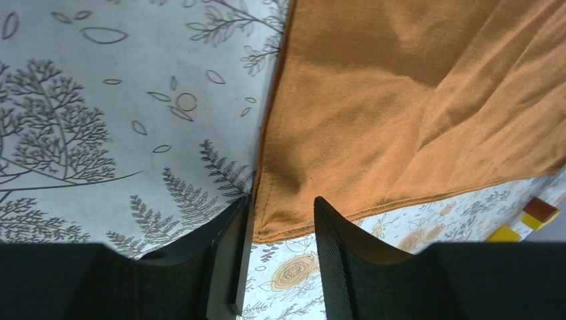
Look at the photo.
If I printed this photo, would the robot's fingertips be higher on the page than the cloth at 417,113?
No.
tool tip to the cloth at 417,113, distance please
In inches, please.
My estimate: 3.9in.
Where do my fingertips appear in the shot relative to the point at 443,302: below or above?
In the shot, the fingertips are above the point at 443,302.
